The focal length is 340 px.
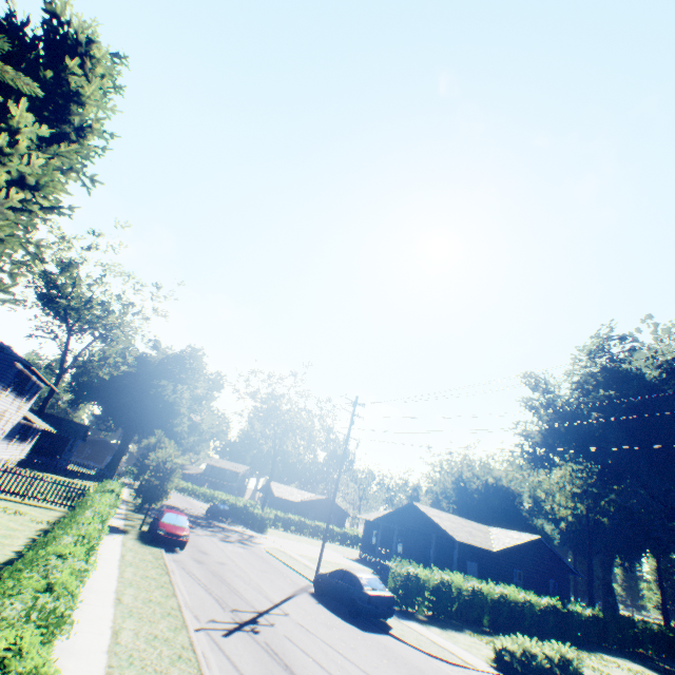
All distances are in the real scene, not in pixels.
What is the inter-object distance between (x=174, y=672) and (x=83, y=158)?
53.2 feet

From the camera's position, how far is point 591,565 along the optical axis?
50188mm

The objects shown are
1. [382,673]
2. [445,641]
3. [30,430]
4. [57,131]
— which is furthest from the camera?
[30,430]

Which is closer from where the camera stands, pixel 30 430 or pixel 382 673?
pixel 382 673

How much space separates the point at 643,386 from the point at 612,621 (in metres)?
23.7

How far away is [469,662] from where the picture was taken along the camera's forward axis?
13.1m

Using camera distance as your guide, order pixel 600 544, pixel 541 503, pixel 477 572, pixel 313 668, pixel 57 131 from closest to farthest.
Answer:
1. pixel 313 668
2. pixel 57 131
3. pixel 477 572
4. pixel 600 544
5. pixel 541 503

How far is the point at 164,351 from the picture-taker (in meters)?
67.6

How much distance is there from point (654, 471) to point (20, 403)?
61.8 m

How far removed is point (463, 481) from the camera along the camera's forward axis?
61125 mm

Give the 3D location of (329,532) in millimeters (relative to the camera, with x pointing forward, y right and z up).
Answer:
(55750, -1307, -32143)

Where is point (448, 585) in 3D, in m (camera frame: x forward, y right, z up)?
(20.47, 6.75, -15.06)

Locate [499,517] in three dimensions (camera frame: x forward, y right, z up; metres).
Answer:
(57.69, 27.67, -30.74)

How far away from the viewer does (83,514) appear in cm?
1172

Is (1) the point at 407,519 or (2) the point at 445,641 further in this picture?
(1) the point at 407,519

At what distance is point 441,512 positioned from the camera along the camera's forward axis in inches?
1297

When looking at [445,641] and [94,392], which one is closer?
[445,641]

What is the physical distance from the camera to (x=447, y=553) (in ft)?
108

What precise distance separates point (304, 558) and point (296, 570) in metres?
6.69

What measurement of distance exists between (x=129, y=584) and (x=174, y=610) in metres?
2.28

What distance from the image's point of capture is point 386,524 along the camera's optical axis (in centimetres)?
3975

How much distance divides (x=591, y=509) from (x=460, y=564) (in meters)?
45.5

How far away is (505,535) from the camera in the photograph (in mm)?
32125
